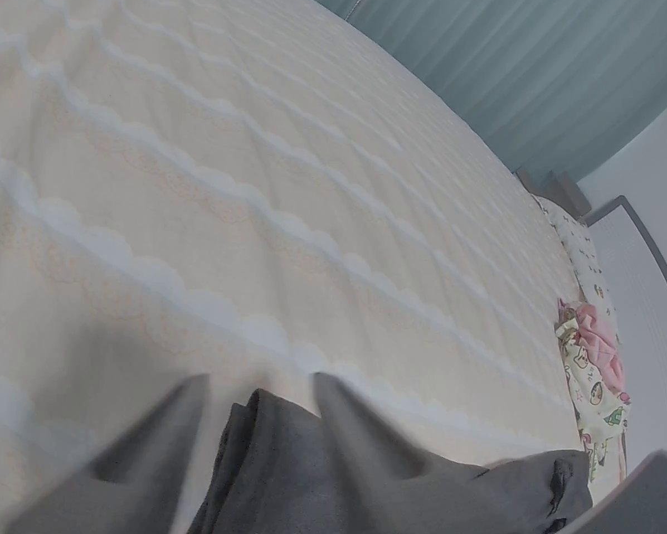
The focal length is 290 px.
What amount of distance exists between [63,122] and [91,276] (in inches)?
4.05

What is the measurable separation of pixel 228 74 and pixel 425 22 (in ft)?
4.457

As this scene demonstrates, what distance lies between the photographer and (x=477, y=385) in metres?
0.253

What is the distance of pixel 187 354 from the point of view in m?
0.111

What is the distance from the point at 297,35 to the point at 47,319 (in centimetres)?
55.8

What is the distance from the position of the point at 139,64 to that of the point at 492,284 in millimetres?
462

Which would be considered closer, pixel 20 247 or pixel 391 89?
pixel 20 247

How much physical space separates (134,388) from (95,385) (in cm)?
1.5

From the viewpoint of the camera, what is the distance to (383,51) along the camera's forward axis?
90.4 centimetres

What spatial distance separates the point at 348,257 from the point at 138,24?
0.303 meters

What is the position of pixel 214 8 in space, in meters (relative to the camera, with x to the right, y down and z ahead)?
(-0.151, -0.376, 0.296)

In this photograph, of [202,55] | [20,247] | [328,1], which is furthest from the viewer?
[328,1]

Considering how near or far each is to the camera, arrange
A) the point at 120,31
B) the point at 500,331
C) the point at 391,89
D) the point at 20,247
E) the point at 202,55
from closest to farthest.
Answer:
the point at 20,247 → the point at 120,31 → the point at 202,55 → the point at 500,331 → the point at 391,89

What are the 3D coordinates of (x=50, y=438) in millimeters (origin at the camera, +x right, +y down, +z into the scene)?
(-92, 66, 63)

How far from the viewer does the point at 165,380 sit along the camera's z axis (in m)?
0.101

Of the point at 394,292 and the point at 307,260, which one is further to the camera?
the point at 394,292

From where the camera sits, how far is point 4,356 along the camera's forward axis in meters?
0.060

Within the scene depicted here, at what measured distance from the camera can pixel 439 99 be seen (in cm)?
102.1

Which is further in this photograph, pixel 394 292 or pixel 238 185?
pixel 394 292

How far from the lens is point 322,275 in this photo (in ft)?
0.602

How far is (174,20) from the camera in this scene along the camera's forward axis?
221 millimetres

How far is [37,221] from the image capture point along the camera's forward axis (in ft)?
0.274

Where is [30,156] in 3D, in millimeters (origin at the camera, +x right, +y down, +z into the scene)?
(-148, -53, 86)
